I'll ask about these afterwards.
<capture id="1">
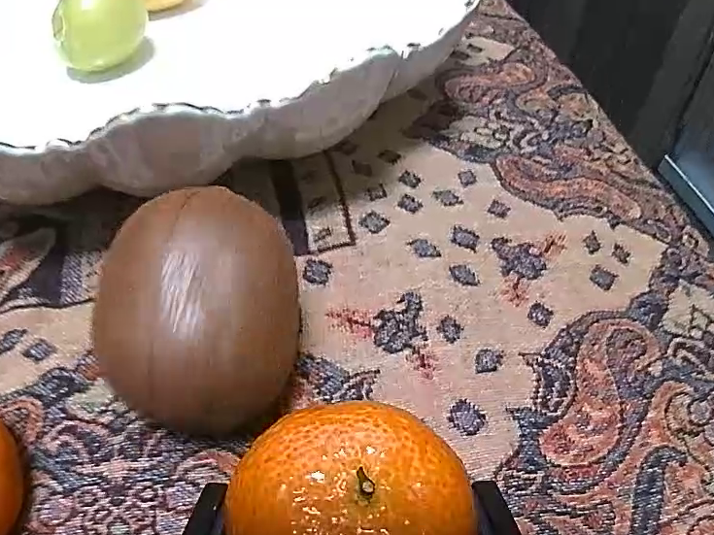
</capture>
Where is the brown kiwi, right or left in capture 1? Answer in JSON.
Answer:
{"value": "left"}
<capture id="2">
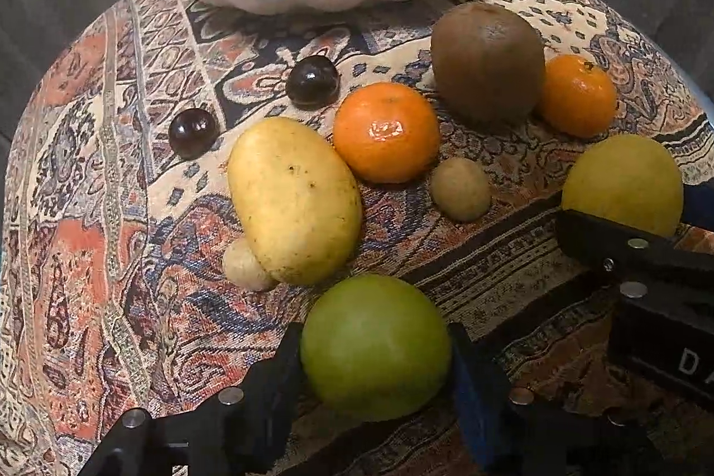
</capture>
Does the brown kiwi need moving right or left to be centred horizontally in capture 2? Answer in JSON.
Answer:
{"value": "left"}
